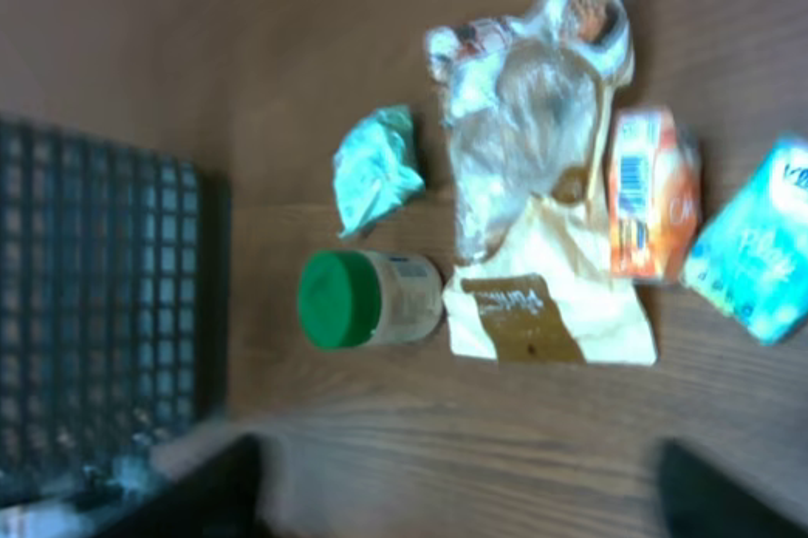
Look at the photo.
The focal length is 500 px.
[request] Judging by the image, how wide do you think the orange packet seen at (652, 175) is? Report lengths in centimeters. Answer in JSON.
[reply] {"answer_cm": 4.0}
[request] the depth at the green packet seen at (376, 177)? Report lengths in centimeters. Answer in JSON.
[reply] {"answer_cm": 38.4}
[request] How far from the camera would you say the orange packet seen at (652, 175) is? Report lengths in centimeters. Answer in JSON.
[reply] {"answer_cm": 21.7}
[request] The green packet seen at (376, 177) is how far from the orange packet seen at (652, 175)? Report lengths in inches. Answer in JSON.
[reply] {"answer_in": 8.9}
